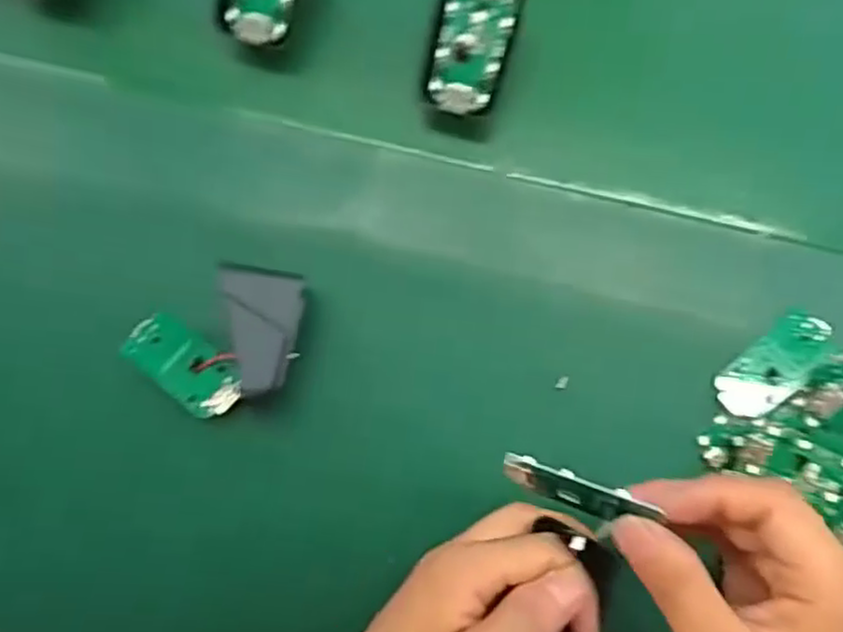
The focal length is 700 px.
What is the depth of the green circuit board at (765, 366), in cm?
35.6
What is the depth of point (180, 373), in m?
0.346
